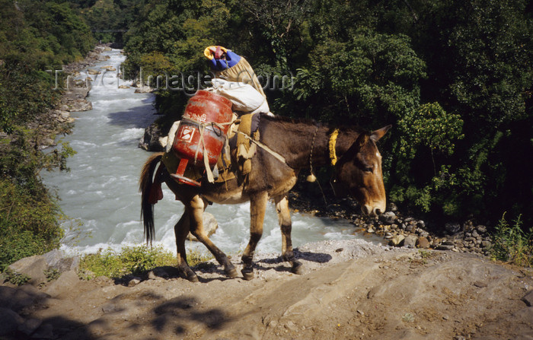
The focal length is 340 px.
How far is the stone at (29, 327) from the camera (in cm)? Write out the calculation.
Edge pixels: (17, 326), (39, 326)
True size ≈ 22.7 cm
Size in the image = 39 - 17 = 22 px
Distance = focal length · true size / size in the image = 340 · 22.7 / 22 = 350.8 cm
